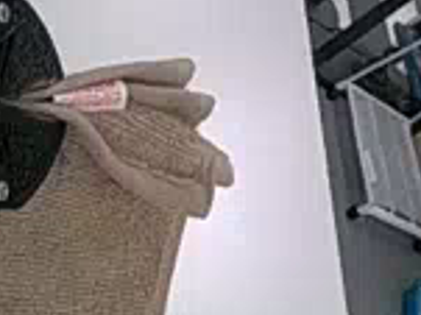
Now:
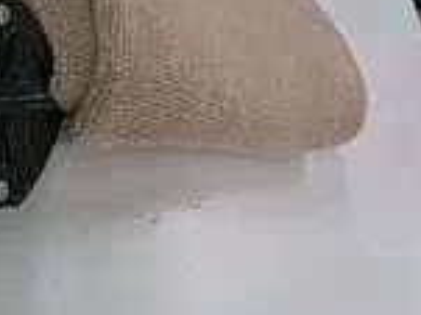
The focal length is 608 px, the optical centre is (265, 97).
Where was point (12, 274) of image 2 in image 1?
out of view
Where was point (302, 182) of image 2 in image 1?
out of view
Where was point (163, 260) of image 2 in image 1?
out of view
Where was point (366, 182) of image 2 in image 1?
out of view
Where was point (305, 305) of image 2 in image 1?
out of view
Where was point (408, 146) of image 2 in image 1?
out of view
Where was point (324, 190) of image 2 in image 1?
out of view
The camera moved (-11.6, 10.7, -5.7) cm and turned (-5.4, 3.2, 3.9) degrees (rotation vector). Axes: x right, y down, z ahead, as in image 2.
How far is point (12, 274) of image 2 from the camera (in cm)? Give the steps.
Match in image 1: out of view, so can't triangulate
Depth ≈ 19.4 cm
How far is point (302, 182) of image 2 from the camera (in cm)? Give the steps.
Match in image 1: out of view, so can't triangulate
Depth ≈ 32.3 cm
